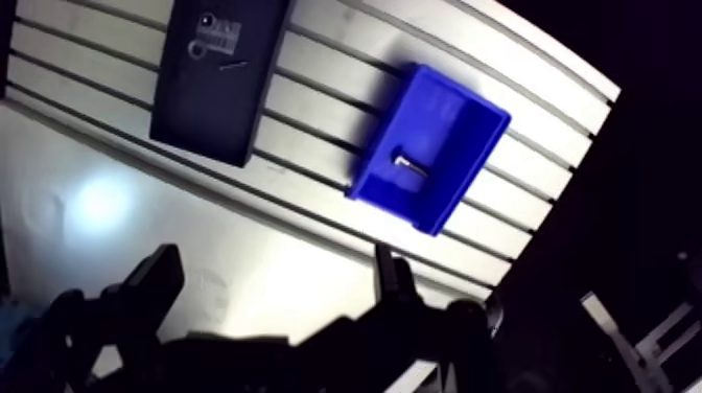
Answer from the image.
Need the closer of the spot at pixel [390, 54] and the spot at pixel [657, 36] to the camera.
The spot at pixel [390, 54].
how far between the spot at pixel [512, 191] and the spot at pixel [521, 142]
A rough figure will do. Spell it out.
Six centimetres.
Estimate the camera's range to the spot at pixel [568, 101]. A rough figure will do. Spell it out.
Forty-one centimetres.
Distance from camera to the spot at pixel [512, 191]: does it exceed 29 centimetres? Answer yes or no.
Yes.
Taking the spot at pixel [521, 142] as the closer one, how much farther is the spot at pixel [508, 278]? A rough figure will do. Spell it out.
One hundred twenty centimetres.
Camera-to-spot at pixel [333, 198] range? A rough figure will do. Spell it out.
Forty-eight centimetres.
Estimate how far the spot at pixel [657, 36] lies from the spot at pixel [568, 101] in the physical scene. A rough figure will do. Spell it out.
One hundred twenty-five centimetres.
